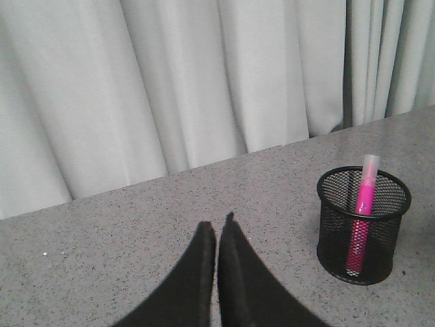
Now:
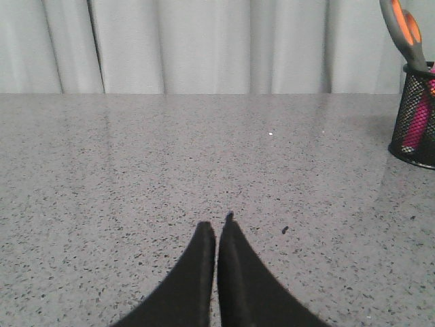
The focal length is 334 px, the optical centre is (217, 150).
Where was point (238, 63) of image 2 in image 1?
[147, 150]
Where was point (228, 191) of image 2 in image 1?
out of view
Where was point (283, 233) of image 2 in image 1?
out of view
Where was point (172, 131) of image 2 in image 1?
[89, 287]
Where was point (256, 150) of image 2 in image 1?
hidden
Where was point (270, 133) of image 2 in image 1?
hidden
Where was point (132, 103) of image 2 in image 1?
[32, 235]
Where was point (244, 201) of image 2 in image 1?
out of view
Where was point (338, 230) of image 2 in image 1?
out of view
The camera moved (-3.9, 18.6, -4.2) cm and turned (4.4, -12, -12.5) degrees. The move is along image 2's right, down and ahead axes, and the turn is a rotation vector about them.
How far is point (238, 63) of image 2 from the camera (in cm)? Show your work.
Same point in image 1: (147, 150)
Lens distortion: small
Without the rotation = (147, 150) rotated by (-4.4, 12, 12.5) degrees = (216, 168)
Parallax in y = 168 - 63 = 105 px
Pixels from centre = 168 - 150 = 18 px
Depth = (focal length * move down - pixels from centre * move ahead) / parallax = (334 * 18.6 - 18 * (-4.2)) / 105 = (6212.4 - (-75.6)) / 105 = 6288 / 105 = 59.9 cm
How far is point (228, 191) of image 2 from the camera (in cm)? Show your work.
Same point in image 1: out of view, so can't triangulate
Estimated depth: about 30.7 cm
